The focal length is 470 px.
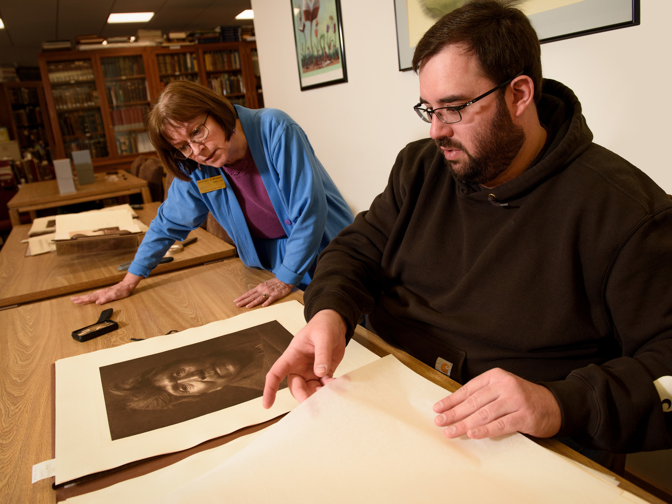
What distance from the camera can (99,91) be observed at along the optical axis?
20.8ft

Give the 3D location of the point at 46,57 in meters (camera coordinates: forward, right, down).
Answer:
(6.04, -3.79, -2.55)

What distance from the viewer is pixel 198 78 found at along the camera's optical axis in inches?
266

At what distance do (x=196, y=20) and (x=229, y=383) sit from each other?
7.52 meters

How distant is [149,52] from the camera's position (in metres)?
6.39

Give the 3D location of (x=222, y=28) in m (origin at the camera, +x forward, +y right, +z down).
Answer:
(6.72, -1.65, -3.23)

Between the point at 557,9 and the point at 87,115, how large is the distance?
660 centimetres

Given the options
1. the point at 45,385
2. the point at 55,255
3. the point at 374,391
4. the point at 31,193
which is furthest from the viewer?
the point at 31,193

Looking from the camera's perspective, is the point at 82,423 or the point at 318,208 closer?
the point at 82,423

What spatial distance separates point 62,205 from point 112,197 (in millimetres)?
511

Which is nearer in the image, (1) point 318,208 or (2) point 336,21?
(1) point 318,208

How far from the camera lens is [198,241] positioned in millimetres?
1893

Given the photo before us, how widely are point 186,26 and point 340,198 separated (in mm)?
6986

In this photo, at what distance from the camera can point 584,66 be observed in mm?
1498

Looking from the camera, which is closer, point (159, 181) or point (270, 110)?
point (270, 110)

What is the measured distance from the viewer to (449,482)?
0.54 meters

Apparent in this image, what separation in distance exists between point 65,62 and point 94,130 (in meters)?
0.92

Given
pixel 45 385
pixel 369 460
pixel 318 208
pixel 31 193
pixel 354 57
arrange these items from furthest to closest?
1. pixel 31 193
2. pixel 354 57
3. pixel 318 208
4. pixel 45 385
5. pixel 369 460

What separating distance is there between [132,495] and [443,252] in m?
0.70

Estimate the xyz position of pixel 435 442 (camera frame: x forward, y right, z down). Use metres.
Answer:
(0.60, 0.13, 0.24)

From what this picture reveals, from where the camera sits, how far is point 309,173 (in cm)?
155

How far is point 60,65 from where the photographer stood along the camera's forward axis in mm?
6168

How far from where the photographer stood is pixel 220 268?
155 centimetres
